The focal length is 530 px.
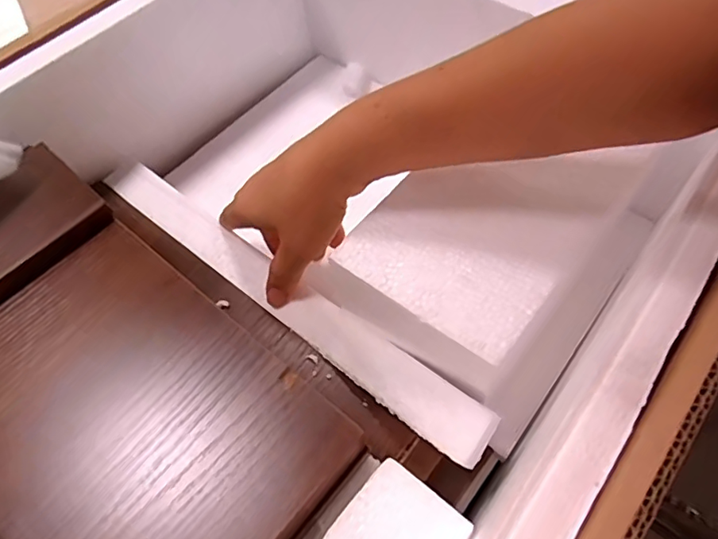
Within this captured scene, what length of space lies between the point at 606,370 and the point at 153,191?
1.175 ft

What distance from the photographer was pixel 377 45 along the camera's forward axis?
51.7cm

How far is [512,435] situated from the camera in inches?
13.51

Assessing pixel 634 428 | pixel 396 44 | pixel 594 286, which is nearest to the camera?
pixel 634 428

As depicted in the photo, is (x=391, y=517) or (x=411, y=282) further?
(x=411, y=282)

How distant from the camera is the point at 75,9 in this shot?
7.905 ft

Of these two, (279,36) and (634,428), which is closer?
(634,428)

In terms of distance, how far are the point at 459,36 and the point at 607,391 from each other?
1.098ft

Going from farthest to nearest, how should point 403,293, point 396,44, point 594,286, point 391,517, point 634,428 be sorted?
point 396,44
point 594,286
point 403,293
point 391,517
point 634,428

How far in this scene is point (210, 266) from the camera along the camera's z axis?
39.3 centimetres

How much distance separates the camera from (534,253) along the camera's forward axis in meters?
0.291

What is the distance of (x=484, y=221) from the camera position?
0.306 m

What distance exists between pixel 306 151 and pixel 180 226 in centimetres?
16.8

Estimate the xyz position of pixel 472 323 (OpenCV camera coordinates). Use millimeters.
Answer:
(57, 28, 268)

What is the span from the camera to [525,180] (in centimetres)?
31.6

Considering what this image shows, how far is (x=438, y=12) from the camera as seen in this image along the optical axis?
17.44 inches

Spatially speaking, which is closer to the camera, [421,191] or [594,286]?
[421,191]

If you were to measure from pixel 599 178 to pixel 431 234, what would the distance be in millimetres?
104

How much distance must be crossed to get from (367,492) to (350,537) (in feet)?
0.071

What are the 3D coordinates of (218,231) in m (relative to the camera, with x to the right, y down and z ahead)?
(-0.108, -0.029, 0.406)

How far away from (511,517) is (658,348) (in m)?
0.104

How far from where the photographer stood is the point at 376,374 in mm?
318

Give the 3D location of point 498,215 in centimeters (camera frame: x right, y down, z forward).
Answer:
(8.1, -3.1, 30.7)
